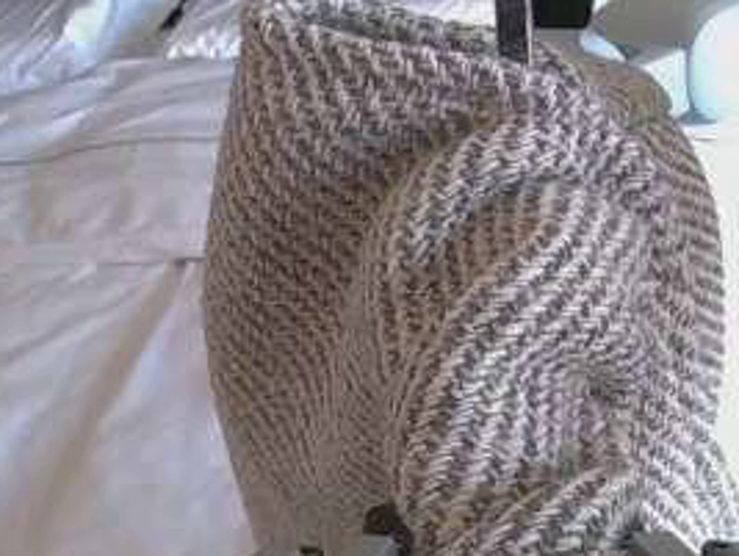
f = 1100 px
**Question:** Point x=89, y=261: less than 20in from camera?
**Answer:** No.

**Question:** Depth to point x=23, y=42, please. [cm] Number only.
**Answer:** 191.4

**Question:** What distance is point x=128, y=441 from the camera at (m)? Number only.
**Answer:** 0.913

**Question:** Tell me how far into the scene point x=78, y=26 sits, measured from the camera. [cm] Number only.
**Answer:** 195.6

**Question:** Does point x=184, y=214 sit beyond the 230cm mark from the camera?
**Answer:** No.

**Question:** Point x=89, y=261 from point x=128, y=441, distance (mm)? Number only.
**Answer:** 345

